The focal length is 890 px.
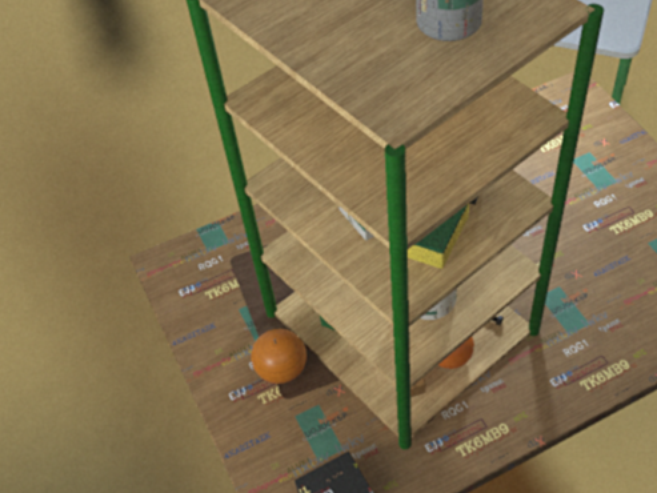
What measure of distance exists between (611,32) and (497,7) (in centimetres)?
155.8

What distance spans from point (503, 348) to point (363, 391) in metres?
0.23

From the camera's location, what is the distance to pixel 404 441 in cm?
126.6

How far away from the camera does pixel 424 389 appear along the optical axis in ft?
4.33

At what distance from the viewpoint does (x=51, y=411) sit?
230.8 centimetres

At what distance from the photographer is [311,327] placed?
141.6 centimetres

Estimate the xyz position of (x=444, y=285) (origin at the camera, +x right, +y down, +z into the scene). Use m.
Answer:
(0.140, 0.048, 1.075)

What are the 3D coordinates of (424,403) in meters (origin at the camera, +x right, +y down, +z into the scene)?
(0.142, 0.233, 1.319)

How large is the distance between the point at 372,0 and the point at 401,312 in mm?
338

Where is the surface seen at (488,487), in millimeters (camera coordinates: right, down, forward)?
(376, 567, 2081)

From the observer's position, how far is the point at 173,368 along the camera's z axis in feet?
7.72

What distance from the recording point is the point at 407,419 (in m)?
1.21

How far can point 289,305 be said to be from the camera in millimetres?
1444

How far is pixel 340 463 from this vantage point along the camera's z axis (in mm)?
1243

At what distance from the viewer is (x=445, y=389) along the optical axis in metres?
1.33

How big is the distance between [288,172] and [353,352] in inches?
12.96

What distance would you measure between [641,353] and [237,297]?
64.7cm

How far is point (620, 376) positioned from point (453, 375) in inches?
9.94
